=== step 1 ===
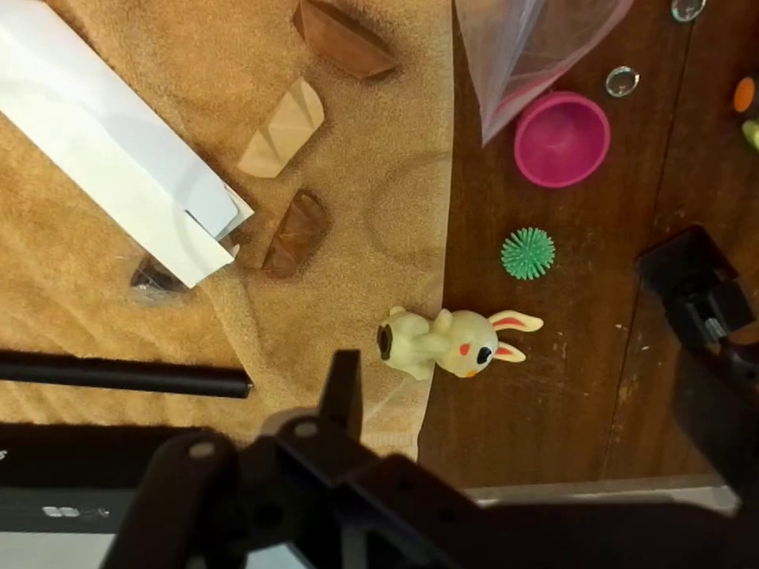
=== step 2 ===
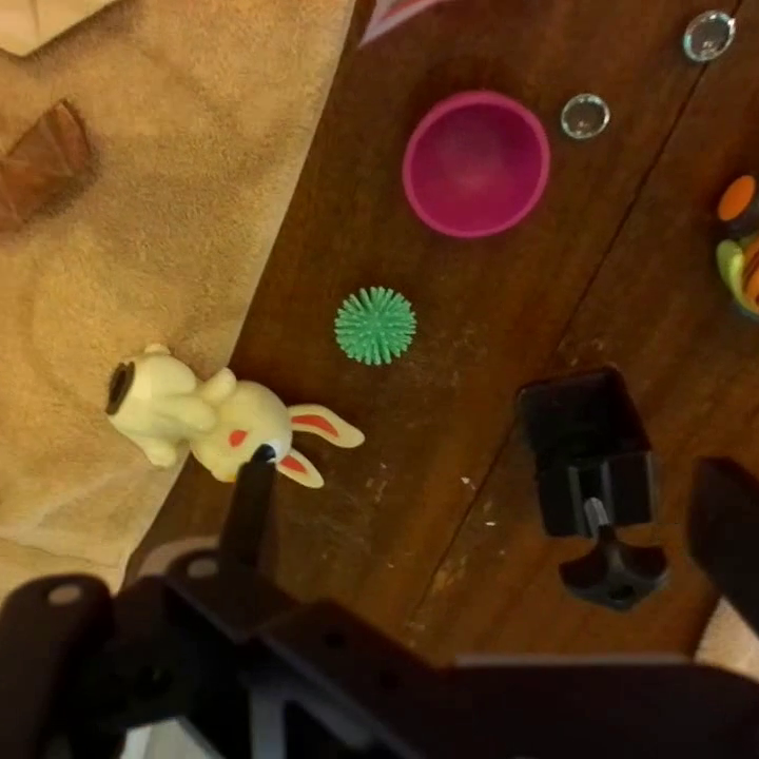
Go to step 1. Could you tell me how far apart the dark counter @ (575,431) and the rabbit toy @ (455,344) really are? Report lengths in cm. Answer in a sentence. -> It's about 22.0 centimeters.
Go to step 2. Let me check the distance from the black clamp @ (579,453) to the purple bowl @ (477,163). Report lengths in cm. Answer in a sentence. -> That's roughly 14.8 centimeters.
